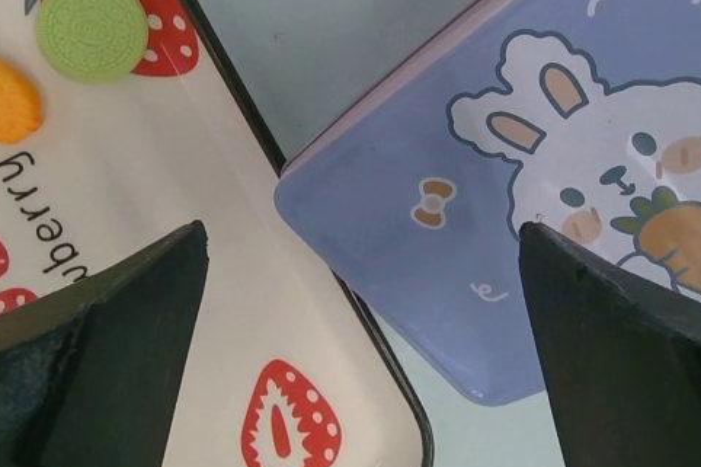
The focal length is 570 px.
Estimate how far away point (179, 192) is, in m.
0.251
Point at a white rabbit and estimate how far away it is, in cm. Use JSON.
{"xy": [650, 173], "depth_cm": 15.0}
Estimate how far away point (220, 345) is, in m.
0.257
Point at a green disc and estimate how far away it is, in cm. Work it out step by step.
Pixel: (92, 28)
Endpoints: (37, 29), (147, 29)
Span in the image = 147 - 37 = 110 px
Actual span ~ 4.4 cm
Depth = focal length * actual span / span in the image = 570 * 4.4 / 110 = 22.8 cm
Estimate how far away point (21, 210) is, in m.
0.243
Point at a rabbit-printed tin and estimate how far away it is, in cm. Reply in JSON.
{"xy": [629, 98], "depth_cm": 14.3}
